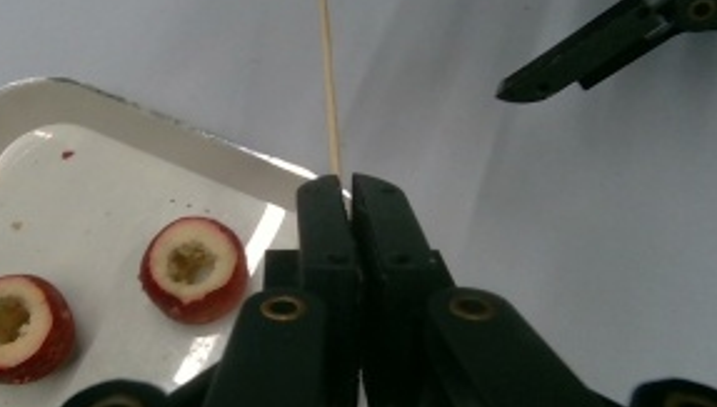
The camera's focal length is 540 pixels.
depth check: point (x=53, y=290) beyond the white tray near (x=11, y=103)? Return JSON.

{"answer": false}

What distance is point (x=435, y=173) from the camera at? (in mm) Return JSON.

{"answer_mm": 196}

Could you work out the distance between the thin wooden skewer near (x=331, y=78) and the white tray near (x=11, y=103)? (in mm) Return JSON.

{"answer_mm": 114}

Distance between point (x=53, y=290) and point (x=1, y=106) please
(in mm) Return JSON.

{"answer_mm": 72}

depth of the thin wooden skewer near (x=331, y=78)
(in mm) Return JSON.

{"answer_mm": 204}

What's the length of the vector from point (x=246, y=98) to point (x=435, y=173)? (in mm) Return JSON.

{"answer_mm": 75}

